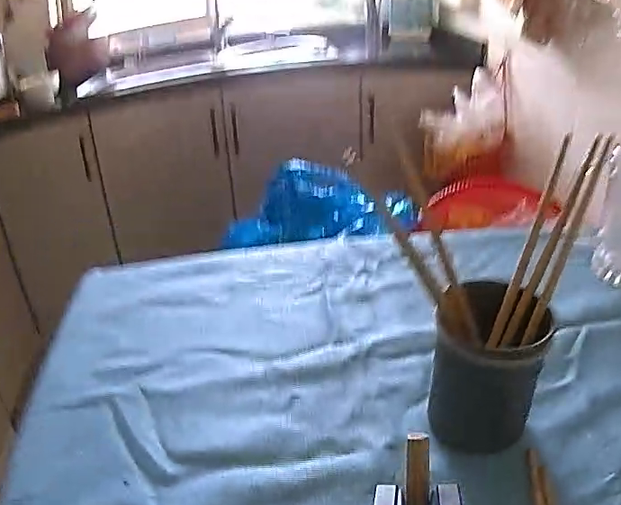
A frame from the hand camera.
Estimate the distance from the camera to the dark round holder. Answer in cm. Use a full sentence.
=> The dark round holder lies at roughly 33.3 centimetres from the camera.
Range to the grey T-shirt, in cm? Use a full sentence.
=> This photo doesn't show any grey T-shirt.
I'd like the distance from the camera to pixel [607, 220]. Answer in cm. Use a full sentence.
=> The distance between the lens and pixel [607, 220] is 55.3 centimetres.
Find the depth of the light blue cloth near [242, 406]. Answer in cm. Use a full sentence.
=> From where the picture was taken, the light blue cloth near [242, 406] is about 42.9 centimetres away.
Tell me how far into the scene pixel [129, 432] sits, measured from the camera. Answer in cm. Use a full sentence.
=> From the look of it, pixel [129, 432] is 41.0 centimetres from the camera.
